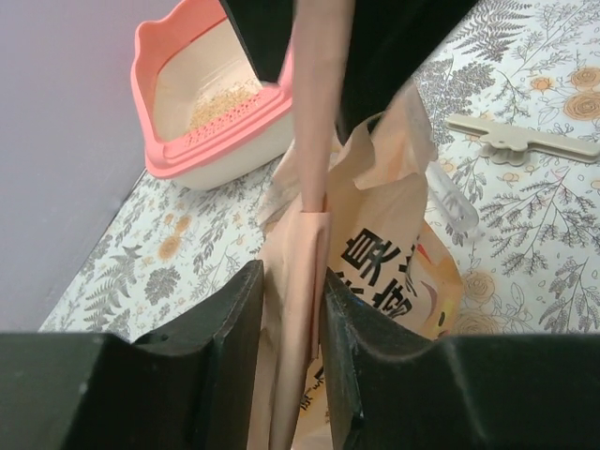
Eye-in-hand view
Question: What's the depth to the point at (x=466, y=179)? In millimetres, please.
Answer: 381

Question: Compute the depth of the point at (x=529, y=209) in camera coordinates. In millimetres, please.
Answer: 336

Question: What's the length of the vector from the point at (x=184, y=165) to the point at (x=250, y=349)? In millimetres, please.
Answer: 406

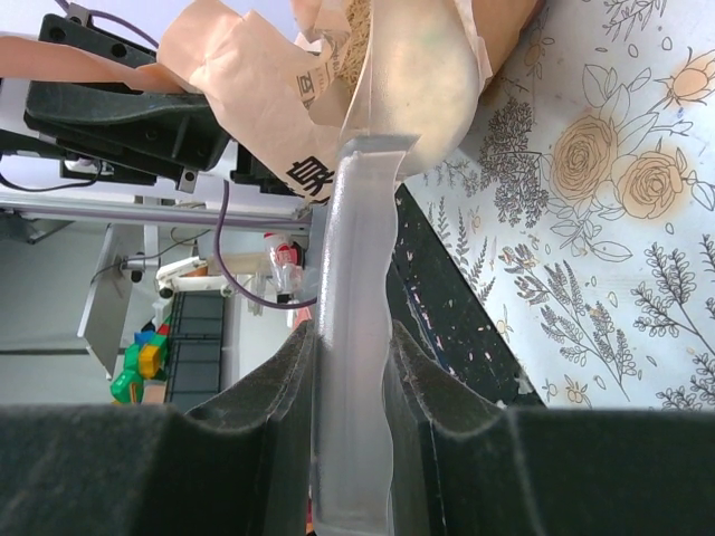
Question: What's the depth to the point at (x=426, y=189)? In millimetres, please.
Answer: 372

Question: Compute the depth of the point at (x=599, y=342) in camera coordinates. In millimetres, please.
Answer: 192

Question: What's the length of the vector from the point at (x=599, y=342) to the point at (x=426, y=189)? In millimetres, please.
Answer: 212

